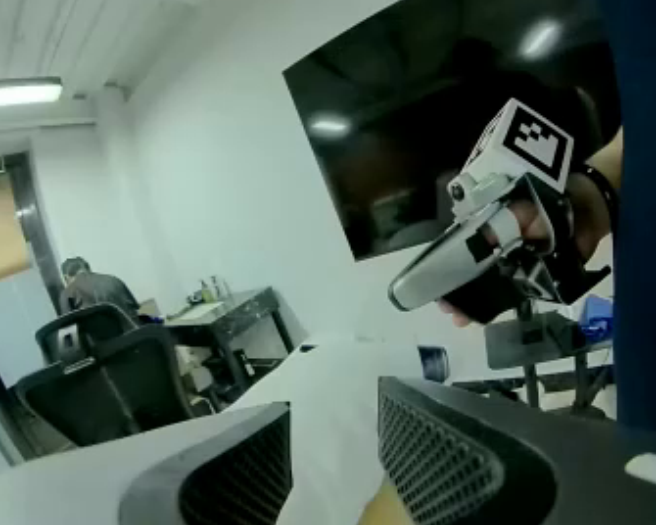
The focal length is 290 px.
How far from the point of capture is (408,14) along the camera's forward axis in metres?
0.648

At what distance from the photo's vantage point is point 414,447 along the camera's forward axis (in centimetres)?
8.0

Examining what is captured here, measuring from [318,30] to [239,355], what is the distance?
6.075 feet

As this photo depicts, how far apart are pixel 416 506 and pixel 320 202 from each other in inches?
57.47

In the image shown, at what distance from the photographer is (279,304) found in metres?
1.872

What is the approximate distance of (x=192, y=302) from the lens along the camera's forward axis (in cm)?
217.9

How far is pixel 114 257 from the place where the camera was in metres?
2.212

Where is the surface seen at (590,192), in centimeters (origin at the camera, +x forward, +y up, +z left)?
(19.9, 5.6, -22.6)

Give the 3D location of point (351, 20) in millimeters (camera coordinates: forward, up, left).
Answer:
(1086, 1088, -105)

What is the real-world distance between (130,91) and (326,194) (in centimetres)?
211.7

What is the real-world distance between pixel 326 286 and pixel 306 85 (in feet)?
3.487

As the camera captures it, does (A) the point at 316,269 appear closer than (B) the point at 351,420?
No

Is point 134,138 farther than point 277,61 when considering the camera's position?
Yes

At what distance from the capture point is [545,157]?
18.2cm

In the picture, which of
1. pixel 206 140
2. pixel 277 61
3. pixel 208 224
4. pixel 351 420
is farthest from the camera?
pixel 208 224

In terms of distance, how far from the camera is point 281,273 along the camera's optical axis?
1779mm

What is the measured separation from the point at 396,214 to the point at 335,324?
985 millimetres

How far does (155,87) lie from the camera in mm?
1850

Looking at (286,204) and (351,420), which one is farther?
(286,204)

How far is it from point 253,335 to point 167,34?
2.295m

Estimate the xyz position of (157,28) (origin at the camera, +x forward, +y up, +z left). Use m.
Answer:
(1.591, 1.673, 1.246)

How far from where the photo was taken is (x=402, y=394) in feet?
0.297

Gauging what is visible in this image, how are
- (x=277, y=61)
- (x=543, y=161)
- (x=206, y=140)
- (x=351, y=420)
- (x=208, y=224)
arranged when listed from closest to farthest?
(x=543, y=161)
(x=351, y=420)
(x=277, y=61)
(x=206, y=140)
(x=208, y=224)
